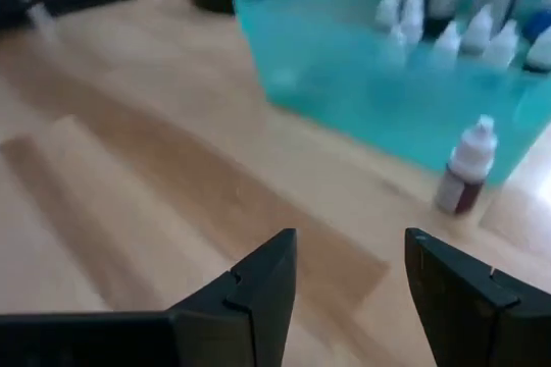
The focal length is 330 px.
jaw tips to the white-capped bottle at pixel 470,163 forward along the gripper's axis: 4 centimetres
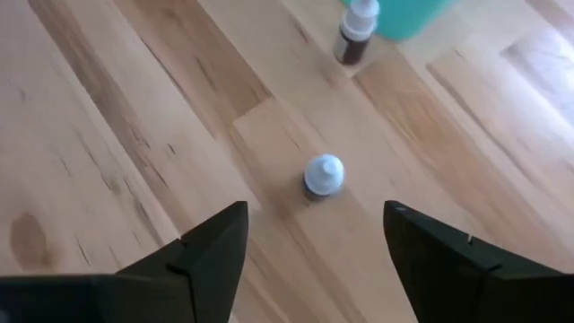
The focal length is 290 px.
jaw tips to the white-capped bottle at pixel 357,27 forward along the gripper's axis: 7 centimetres
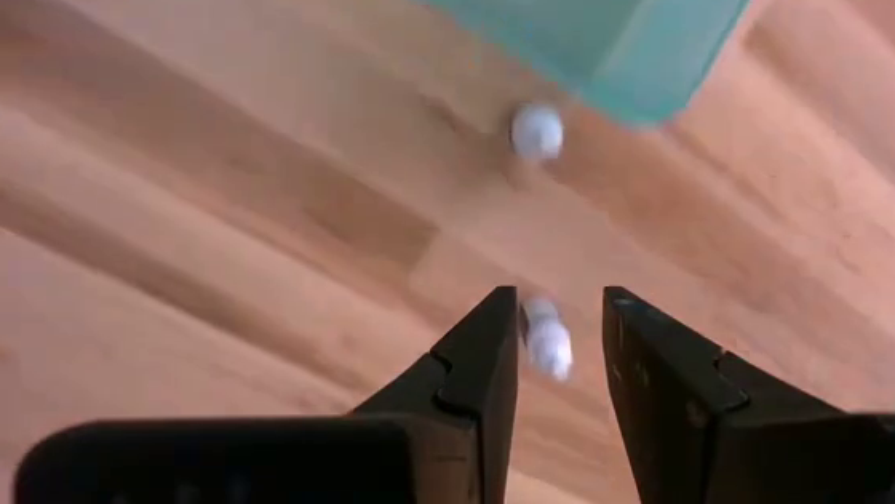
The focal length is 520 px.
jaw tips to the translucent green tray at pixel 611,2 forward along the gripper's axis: 13 centimetres
